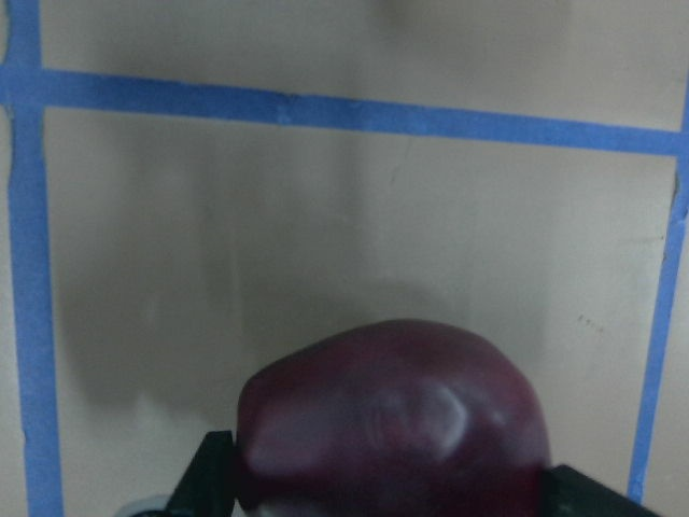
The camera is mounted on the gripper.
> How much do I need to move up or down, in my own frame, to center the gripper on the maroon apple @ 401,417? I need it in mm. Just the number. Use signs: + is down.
-15
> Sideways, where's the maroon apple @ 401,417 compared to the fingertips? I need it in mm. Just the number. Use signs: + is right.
3
